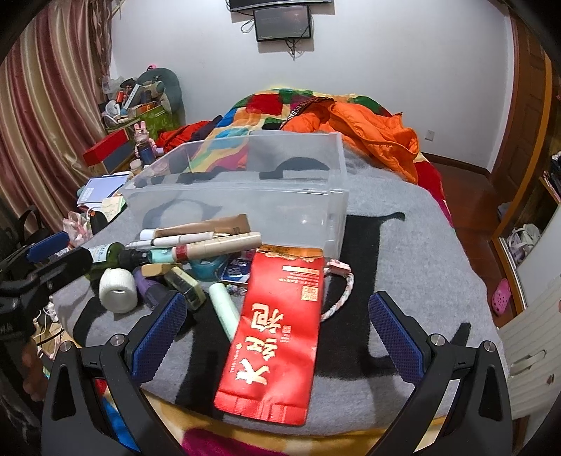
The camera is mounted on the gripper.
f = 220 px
Prompt: How far is the grey blanket near (402, 252) located from the red pouch near (277, 330)? Report lengths in cm.
Response: 15

Prompt: Any idea how far the spot at pixel (223, 74) is from the mint tube near (224, 311)? Report lengths in cm.
Response: 188

Prompt: Depth comparison between the grey blanket near (402, 252) and the mint tube near (224, 311): which is farther?
Response: grey blanket

Prompt: Find the distance between the red pouch near (277, 330) and the camera. Report lengths in cm.
Response: 13

Prompt: Depth estimate for the spot at pixel (408, 153), please. Report lengths in cm.
Response: 41

Prompt: Which is farther from the spot the photo was taken from, the spot at pixel (223, 74) or the spot at pixel (399, 289)?
Response: spot at pixel (223, 74)

Prompt: please estimate depth for the spot at pixel (455, 298)
Report lengths in cm.
Response: 15

